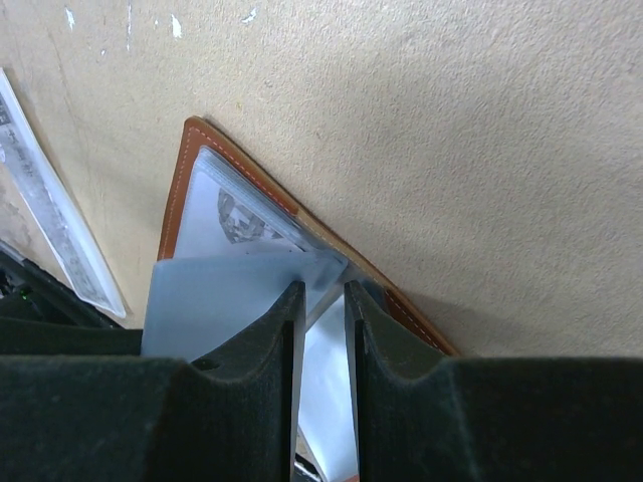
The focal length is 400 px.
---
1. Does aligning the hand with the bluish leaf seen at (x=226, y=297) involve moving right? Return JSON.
{"answer": false}
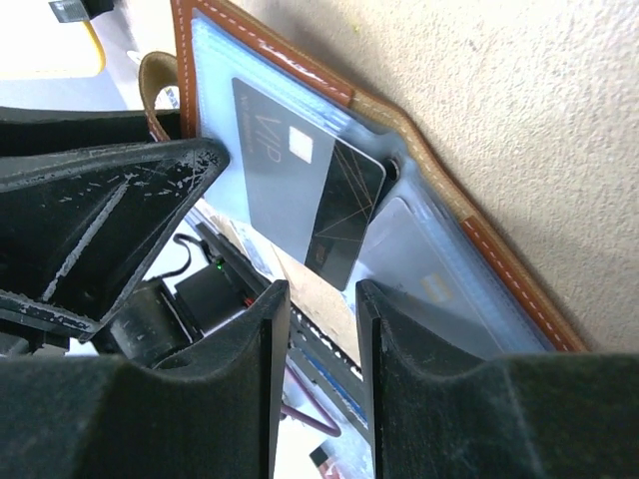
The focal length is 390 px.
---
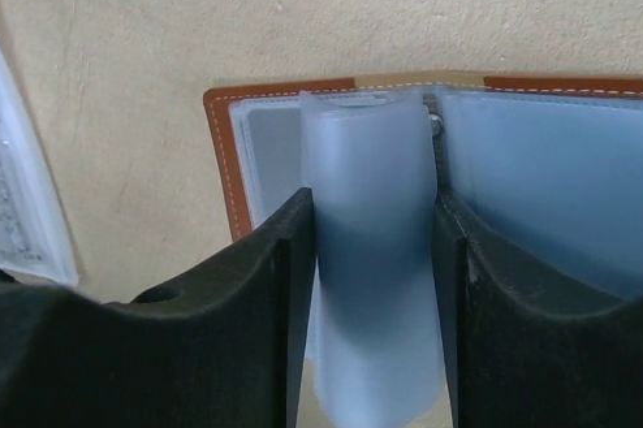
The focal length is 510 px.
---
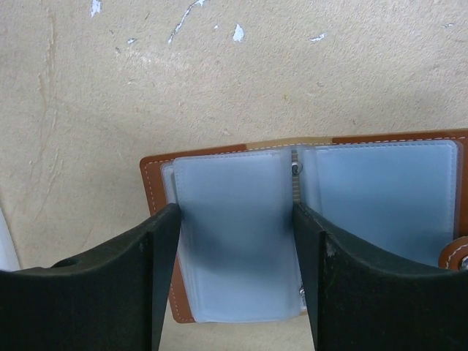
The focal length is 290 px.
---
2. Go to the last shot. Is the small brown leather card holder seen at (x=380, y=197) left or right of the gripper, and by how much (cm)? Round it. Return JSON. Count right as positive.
{"right_cm": 7}
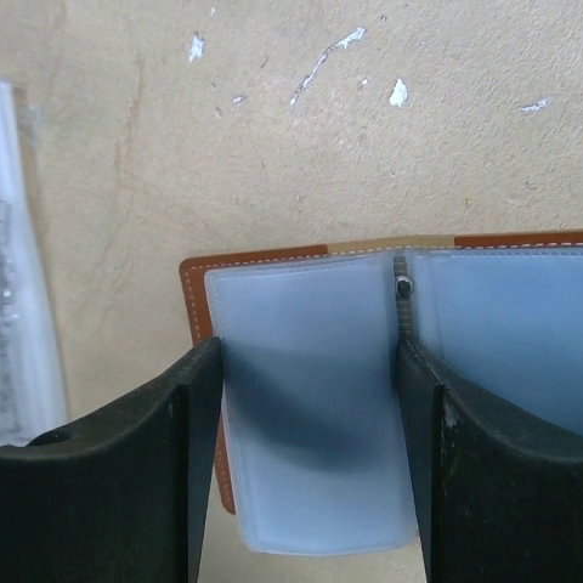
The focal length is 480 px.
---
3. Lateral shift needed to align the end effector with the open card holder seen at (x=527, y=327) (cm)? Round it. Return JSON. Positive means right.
{"right_cm": 6}
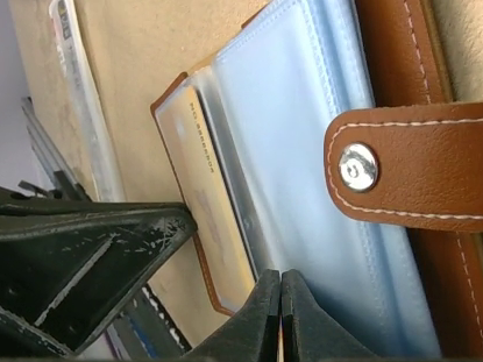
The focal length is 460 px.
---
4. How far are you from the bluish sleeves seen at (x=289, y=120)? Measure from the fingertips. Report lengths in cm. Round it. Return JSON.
{"answer_cm": 6}
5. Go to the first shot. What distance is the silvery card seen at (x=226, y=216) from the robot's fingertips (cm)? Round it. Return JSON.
{"answer_cm": 5}
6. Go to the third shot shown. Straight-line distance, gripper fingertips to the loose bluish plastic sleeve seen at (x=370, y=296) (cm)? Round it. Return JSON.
{"answer_cm": 3}
